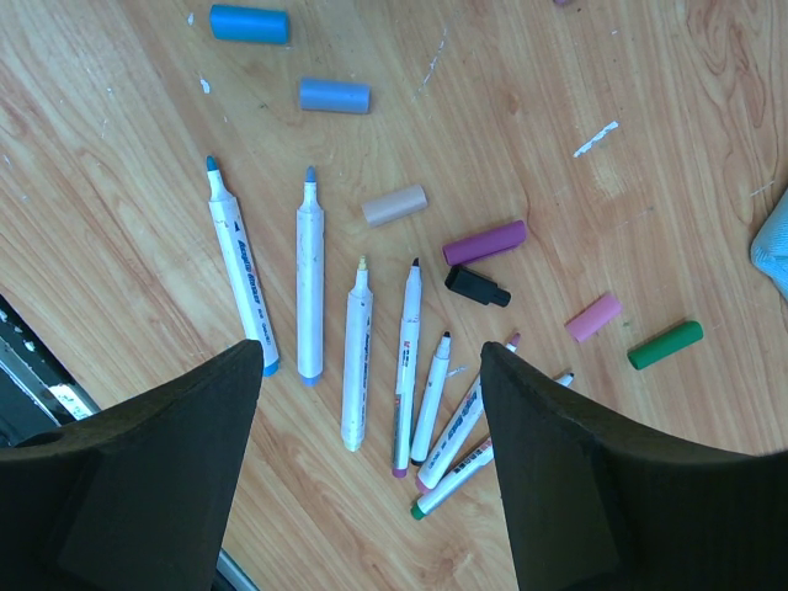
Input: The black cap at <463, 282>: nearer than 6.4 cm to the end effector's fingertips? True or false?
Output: false
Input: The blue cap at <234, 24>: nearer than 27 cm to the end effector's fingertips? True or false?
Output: true
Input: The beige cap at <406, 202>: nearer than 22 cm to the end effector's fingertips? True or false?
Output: true
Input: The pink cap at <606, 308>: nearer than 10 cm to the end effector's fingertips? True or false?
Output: false
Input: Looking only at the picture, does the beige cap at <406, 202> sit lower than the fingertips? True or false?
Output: false
